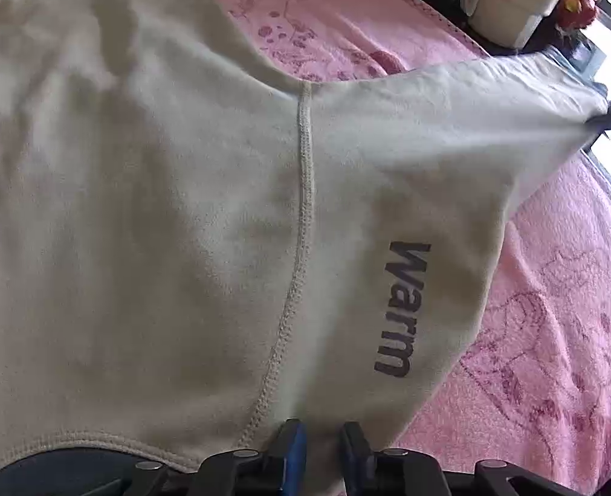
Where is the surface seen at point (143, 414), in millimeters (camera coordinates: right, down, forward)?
(-57, 56, 143)

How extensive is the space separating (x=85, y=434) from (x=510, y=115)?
32.8 centimetres

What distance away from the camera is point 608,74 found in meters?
0.470

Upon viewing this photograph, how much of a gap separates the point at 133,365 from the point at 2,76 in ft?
0.804

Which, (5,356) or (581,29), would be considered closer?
(5,356)

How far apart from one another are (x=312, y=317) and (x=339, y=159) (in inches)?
3.58

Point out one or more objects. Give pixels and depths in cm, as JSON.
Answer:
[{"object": "pink blanket", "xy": [570, 336], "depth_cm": 19.7}, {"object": "cream sweatshirt", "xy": [122, 192], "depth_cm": 19.8}]

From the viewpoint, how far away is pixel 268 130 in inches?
9.19

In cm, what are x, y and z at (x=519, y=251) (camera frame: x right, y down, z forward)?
(11.4, -0.1, 22.3)

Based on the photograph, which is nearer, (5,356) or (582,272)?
(5,356)

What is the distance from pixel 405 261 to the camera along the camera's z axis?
7.90 inches

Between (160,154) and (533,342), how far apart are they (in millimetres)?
201

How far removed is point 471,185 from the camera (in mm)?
239

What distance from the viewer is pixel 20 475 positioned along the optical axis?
120 millimetres

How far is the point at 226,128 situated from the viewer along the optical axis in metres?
0.231

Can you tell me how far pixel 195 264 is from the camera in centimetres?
18.0

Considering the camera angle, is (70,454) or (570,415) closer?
(70,454)

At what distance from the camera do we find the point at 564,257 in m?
0.230
